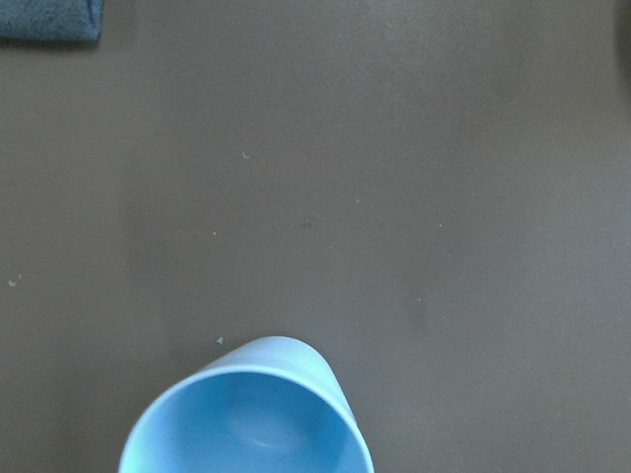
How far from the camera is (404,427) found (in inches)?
8.54

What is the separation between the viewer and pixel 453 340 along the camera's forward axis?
0.709ft

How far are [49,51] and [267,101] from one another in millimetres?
110

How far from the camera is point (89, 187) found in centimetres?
22.2

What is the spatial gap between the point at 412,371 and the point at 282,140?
0.13 m

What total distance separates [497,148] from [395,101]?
0.05m

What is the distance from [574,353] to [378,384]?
0.09 m

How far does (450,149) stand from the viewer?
216 mm

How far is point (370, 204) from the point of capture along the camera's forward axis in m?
0.22

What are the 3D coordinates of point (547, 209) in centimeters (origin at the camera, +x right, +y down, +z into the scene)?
(10.9, -1.2, 21.4)

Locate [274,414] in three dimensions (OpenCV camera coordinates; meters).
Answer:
(-0.020, 0.086, 0.218)

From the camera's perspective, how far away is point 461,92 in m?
0.21

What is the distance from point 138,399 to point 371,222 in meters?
0.14

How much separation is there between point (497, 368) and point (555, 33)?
16.0 cm

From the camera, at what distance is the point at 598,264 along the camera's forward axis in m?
0.21

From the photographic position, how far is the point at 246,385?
218 millimetres

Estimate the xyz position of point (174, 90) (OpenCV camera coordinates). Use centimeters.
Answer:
(-6.9, -7.0, 22.0)

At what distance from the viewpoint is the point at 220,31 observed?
0.22 meters
